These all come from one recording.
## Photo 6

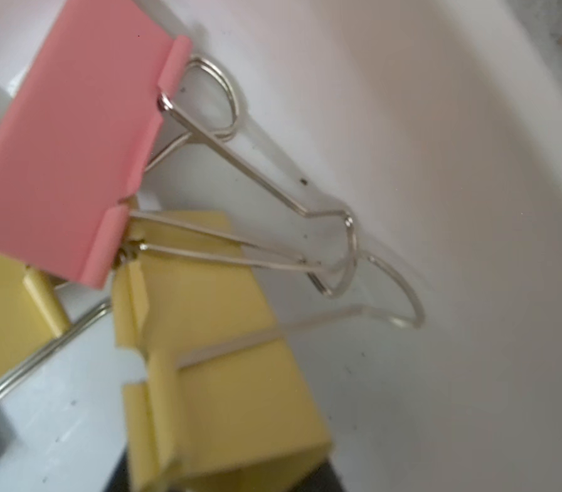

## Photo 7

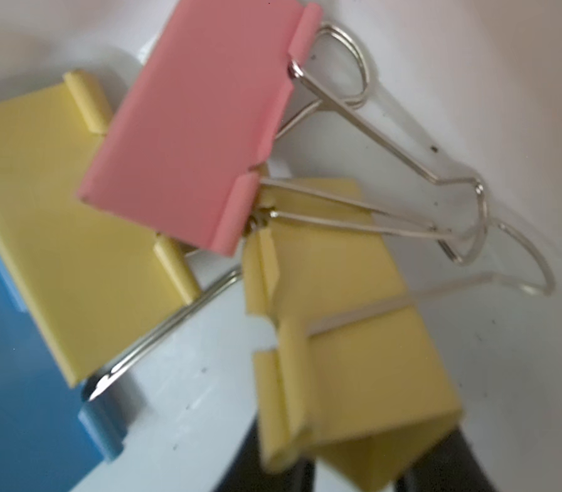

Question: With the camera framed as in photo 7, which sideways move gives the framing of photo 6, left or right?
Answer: Right

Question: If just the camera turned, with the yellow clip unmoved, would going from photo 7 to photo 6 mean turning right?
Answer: Yes

